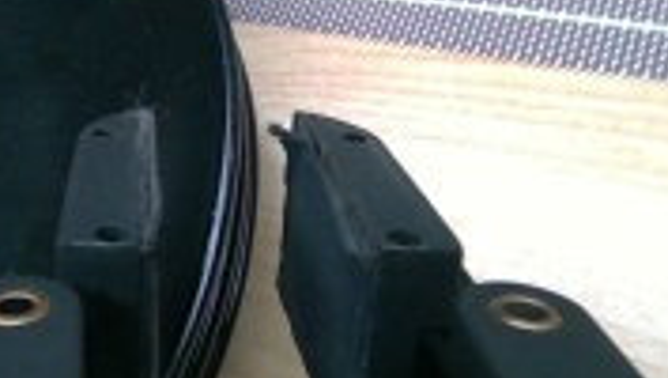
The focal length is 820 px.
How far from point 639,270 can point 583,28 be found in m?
0.05

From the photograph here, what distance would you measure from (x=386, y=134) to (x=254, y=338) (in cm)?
5.0

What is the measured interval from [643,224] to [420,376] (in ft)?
0.30

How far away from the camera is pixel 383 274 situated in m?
0.08

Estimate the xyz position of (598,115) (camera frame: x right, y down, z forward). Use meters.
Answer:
(0.048, -0.014, 0.168)

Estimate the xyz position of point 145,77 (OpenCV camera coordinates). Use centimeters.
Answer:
(-3.8, -2.3, 16.4)

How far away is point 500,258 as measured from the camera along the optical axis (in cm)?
15.7

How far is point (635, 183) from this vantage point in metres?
0.16

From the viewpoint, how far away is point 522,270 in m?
0.15

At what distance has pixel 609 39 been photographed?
176mm

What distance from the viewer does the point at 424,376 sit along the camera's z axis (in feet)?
0.26

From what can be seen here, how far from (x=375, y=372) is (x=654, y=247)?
0.09m

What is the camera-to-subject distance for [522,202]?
0.16m

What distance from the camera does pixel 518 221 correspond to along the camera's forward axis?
0.525 feet

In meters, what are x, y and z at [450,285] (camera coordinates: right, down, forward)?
(0.010, 0.008, 0.077)

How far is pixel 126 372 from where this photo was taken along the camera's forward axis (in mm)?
77
